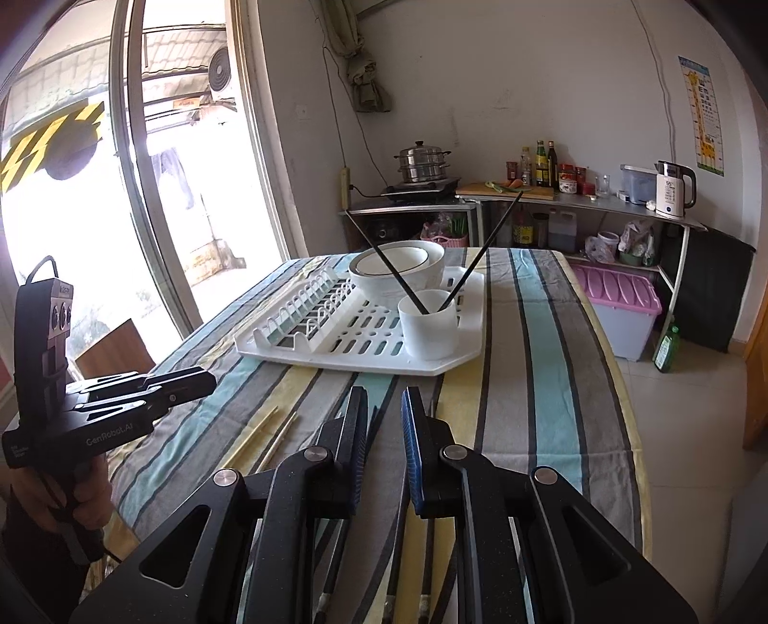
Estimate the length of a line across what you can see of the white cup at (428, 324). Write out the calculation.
Actual size ≈ 6.3 cm
Edge pixels: (402, 328), (457, 321)
Size in pixels = √((457 − 402)² + (328 − 321)²) = 55 px
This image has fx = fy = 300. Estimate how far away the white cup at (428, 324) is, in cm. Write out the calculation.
Depth = focal length × actual size / size in pixels = 300 × 6.3 / 55 = 34.4 cm
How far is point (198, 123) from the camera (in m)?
2.213
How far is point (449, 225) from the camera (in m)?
1.330
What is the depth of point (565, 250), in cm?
130.3
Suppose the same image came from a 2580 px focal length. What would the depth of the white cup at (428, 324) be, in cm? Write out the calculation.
Depth = focal length × actual size / size in pixels = 2580 × 6.3 / 55 = 295.5 cm
